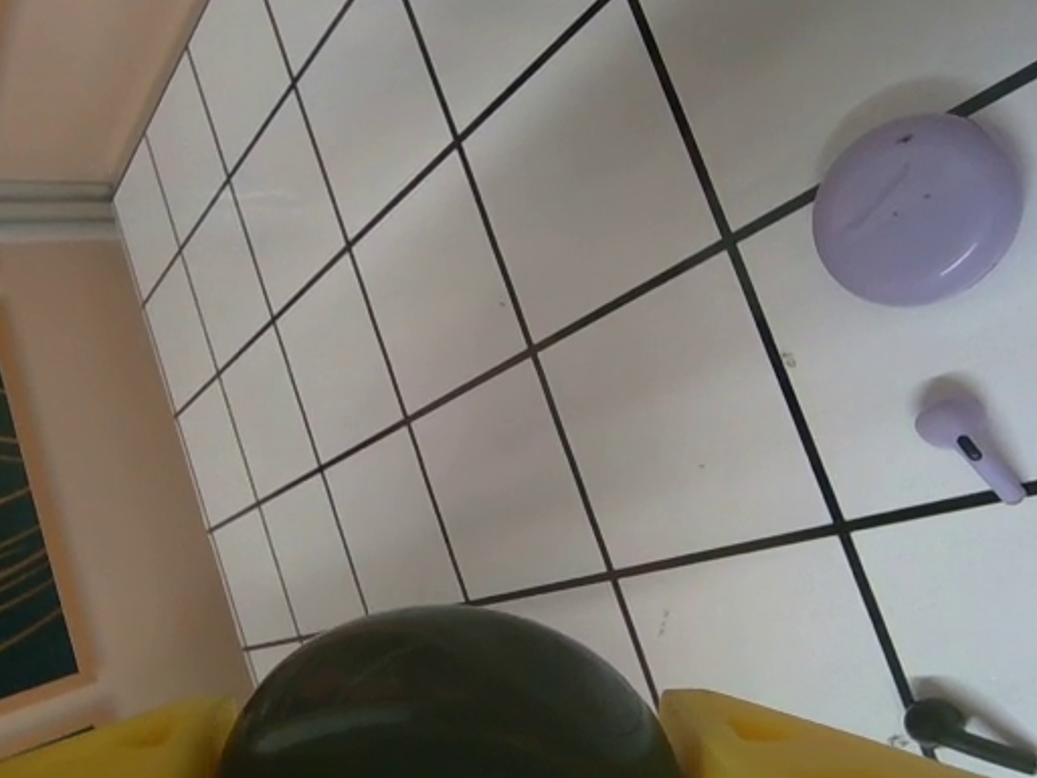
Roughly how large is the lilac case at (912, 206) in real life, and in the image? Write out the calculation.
Actual size ≈ 4.8 cm
Endpoints: (851, 145), (983, 276)
Size in the image = sqrt((983 - 851)^2 + (276 - 145)^2) = 186 px
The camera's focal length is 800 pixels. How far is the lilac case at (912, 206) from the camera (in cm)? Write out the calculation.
Distance = focal length * actual size / size in the image = 800 * 4.8 / 186 = 20.6 cm
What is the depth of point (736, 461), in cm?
27.8
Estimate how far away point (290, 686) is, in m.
0.082
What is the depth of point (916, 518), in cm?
23.5
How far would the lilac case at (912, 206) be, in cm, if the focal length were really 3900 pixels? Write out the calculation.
Distance = focal length * actual size / size in the image = 3900 * 4.8 / 186 = 100.6 cm
